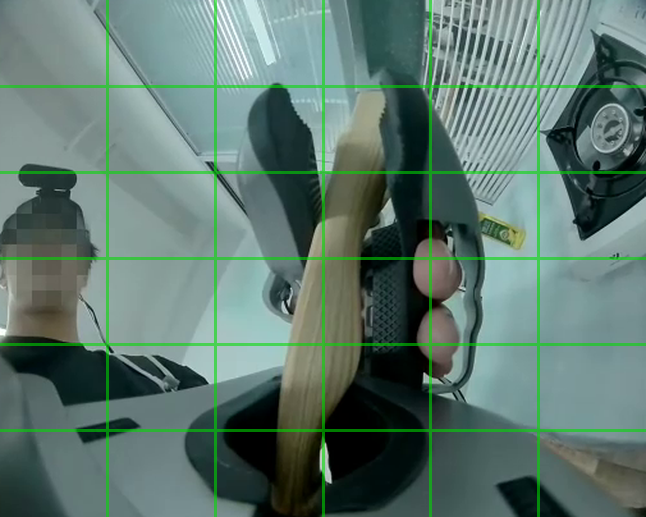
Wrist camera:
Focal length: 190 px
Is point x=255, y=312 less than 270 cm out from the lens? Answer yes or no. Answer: Yes
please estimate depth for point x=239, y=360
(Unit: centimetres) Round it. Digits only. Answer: 146
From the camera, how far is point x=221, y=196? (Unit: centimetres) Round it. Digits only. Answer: 144
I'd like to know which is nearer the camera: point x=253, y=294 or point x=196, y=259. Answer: point x=253, y=294
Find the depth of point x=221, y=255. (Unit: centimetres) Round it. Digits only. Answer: 204
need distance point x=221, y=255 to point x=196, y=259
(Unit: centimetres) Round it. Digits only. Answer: 41
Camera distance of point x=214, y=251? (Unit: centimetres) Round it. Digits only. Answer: 208
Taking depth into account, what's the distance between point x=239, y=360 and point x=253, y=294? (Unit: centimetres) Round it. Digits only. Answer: 60
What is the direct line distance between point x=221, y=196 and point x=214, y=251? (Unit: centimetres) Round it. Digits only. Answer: 90
